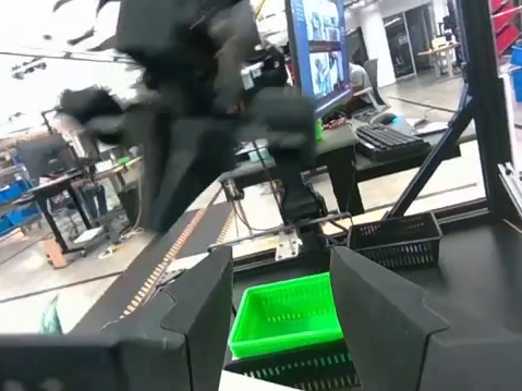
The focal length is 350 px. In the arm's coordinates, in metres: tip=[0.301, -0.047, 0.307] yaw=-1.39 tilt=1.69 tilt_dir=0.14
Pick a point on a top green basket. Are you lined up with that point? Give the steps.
Top green basket: pixel (287, 320)
Spot straight below the gripper: below the picture
Gap right in the picture: about -0.021 m
Gap up in the picture: about 0.321 m
Picture right, in the arm's axes = (cos(yaw), sin(yaw)) = (cos(-1.39), sin(-1.39)) = (0.180, -0.984)
Picture up, in the arm's axes = (-sin(yaw), cos(yaw)) = (0.984, 0.180)
Move = gap right * picture right + gap up * picture up = -0.021 * (0.180, -0.984) + 0.321 * (0.984, 0.180) = (0.312, 0.078) m
Goal = tip + move = (0.301, -0.047) + (0.312, 0.078) = (0.613, 0.031) m
Distance to move = sqrt(0.312^2 + 0.078^2) = 0.322 m
Lined up (within 0.02 m)? 0.322 >= 0.02, so no
